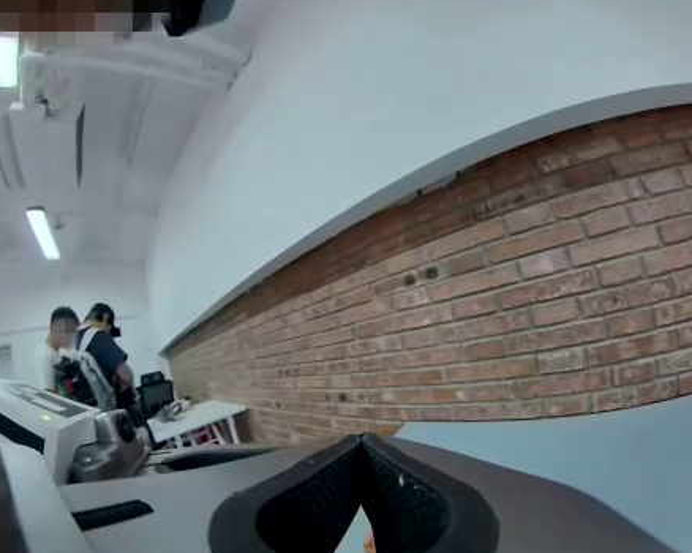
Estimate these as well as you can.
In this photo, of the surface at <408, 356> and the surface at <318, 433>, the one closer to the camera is the surface at <408, 356>.
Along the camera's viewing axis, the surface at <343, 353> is 83 cm out.
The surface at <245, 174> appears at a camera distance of 105 cm.
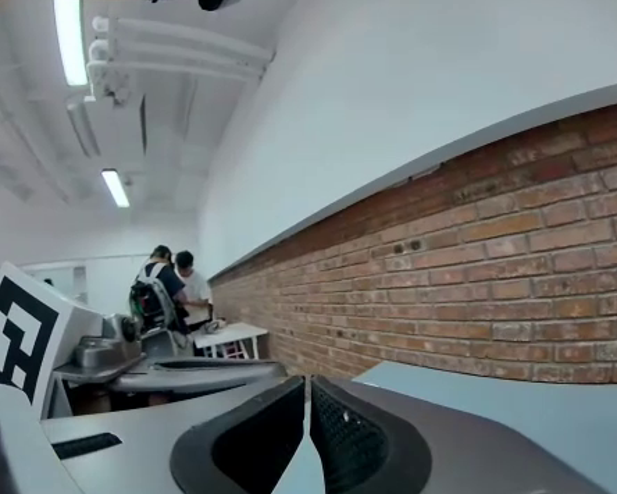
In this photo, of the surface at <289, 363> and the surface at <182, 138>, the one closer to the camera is the surface at <289, 363>.
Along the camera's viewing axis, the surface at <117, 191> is 249 cm out.
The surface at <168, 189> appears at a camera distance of 337 cm.
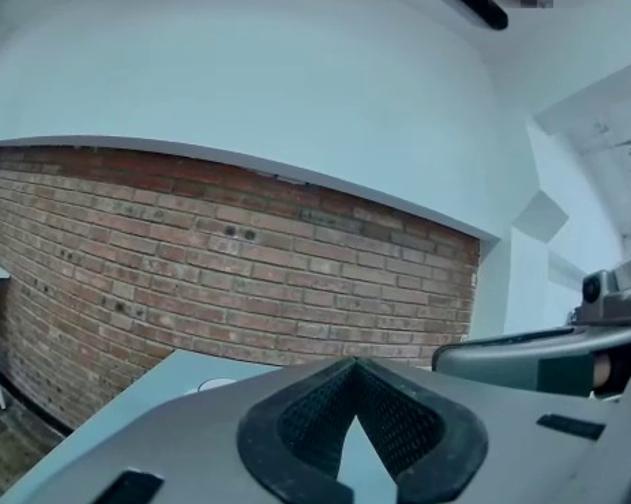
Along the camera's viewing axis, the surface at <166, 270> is 65 cm out.
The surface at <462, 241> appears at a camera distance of 83 cm.
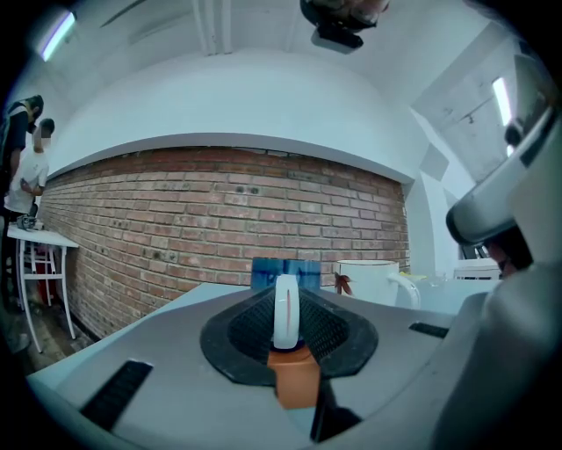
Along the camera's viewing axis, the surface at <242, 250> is 55 cm out.
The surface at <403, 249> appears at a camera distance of 70 cm.
